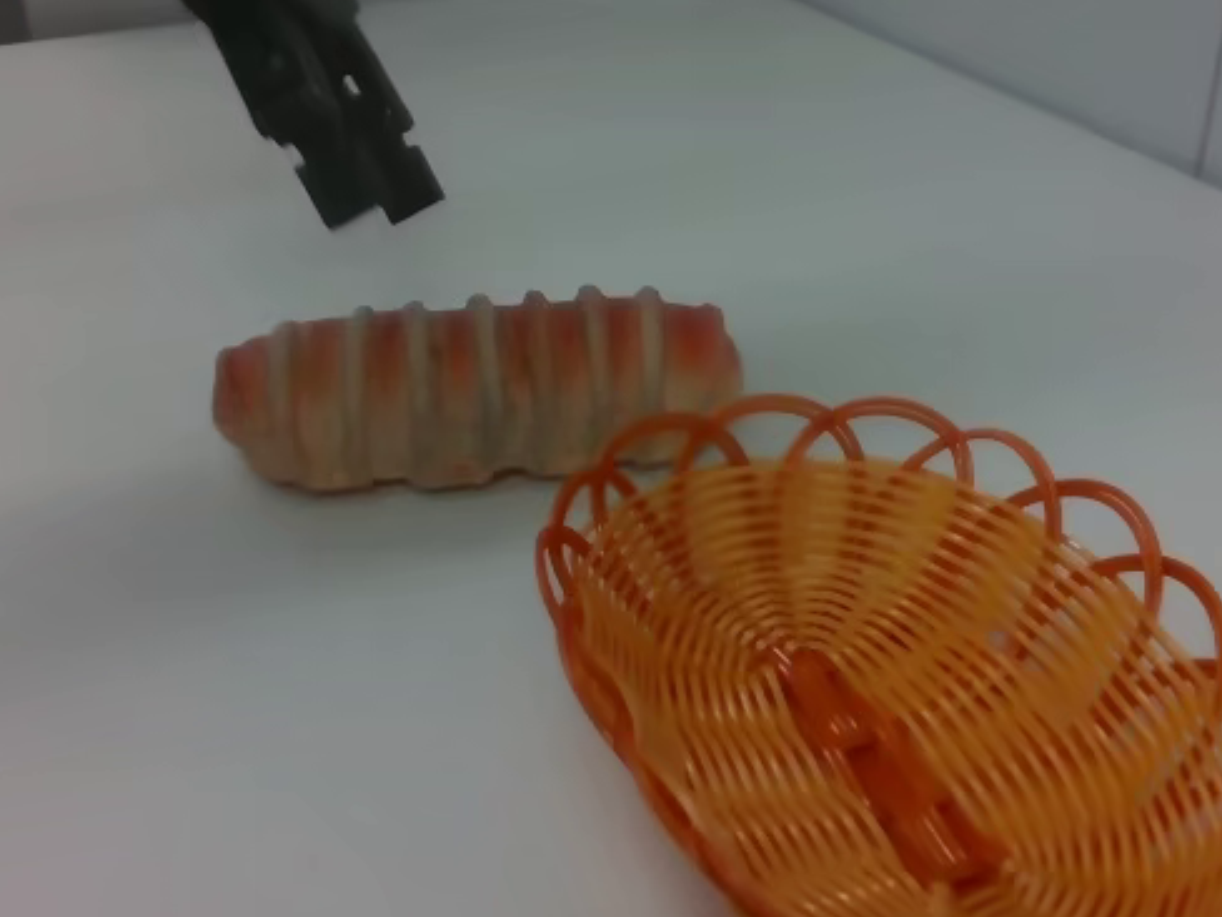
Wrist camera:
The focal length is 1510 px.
the bread seen at (477, 389) camera range ... 40.3 cm
the bread seen at (477, 389) span ... 14.4 cm
